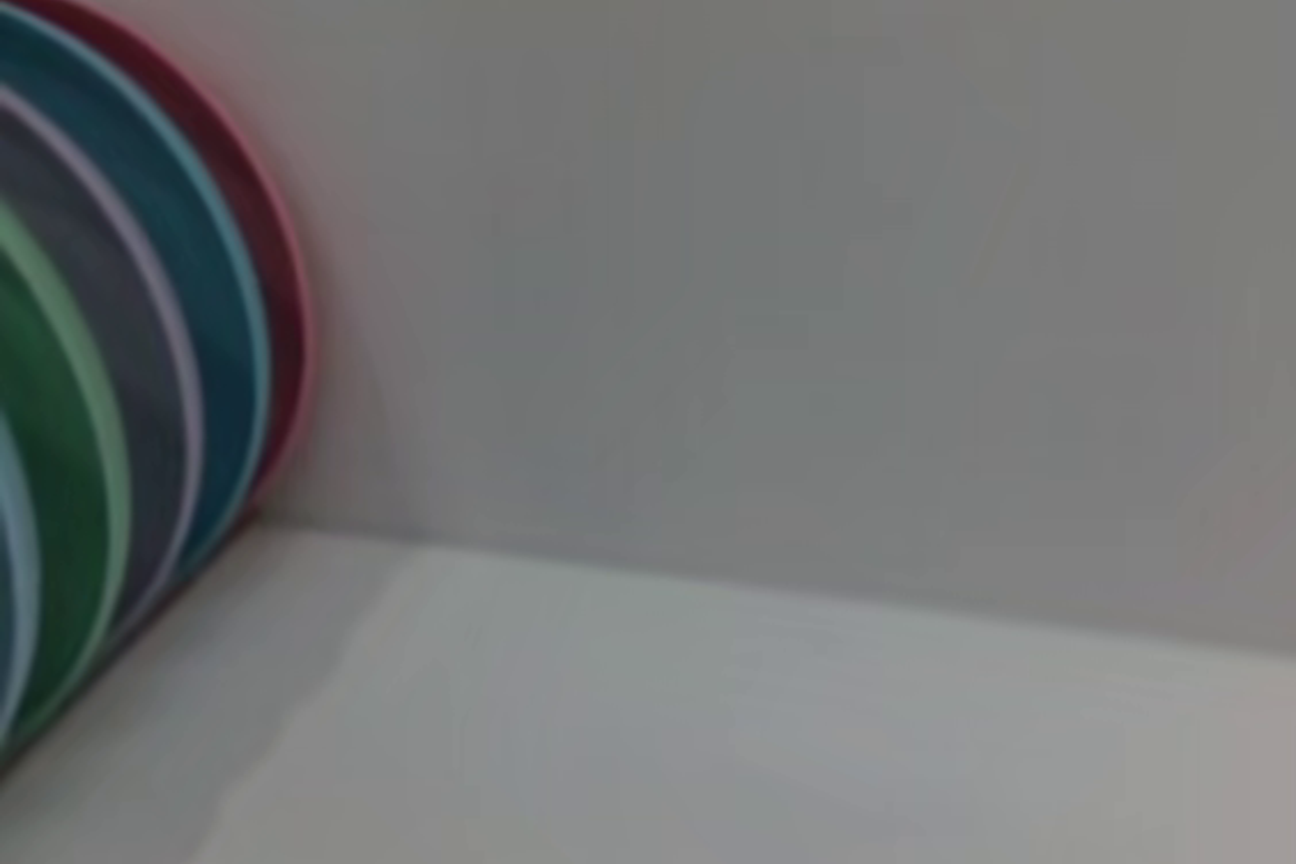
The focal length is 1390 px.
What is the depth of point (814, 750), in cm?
37.5
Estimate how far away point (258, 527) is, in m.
0.495
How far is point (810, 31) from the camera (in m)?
0.370
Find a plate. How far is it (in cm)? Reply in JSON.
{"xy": [54, 189], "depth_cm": 35.5}
